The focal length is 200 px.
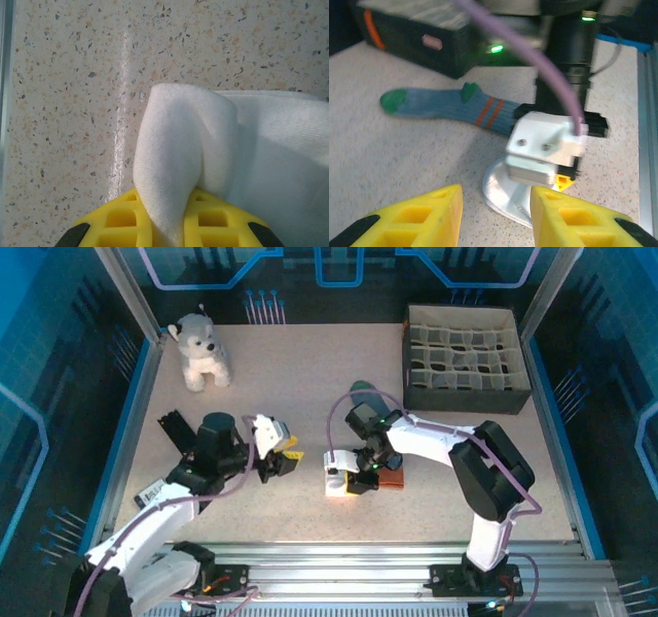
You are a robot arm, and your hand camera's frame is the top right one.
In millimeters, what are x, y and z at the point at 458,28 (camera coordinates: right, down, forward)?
(-66, -177, 373)

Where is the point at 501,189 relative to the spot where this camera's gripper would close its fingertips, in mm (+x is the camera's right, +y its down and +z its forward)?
(11, 58, 183)

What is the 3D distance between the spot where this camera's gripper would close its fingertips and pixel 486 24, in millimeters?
86

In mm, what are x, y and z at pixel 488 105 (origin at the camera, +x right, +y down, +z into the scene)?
(-9, -34, 377)

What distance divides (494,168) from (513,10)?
21.2 cm

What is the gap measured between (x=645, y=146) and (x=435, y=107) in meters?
0.376

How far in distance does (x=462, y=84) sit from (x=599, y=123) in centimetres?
30.6

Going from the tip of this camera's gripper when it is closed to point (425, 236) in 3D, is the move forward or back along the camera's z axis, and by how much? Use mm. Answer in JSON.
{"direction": "back", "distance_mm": 39}

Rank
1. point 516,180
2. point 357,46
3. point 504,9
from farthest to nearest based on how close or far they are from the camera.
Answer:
point 357,46 → point 516,180 → point 504,9

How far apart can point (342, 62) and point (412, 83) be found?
8.17 inches

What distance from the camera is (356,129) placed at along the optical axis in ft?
1.131

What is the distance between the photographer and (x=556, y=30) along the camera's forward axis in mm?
182

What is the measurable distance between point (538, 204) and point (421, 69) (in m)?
0.465

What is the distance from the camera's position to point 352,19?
0.520 meters

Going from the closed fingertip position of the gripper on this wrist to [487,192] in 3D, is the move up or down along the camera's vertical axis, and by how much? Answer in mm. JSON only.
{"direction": "down", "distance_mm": 60}

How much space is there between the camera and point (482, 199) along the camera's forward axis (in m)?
0.269

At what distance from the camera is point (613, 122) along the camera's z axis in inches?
14.59

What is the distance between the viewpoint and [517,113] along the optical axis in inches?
8.81

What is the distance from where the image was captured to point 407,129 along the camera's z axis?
1.141ft

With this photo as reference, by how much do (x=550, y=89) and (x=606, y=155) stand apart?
19.7 cm

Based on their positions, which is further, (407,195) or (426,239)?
(407,195)

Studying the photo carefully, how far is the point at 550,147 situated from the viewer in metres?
0.156

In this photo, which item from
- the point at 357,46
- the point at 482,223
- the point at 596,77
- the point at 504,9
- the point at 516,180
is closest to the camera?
the point at 504,9

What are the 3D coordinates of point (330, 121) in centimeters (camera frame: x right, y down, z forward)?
(-29.3, -0.4, 35.6)

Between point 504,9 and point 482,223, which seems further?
point 482,223

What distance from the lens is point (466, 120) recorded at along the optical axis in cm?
35.5
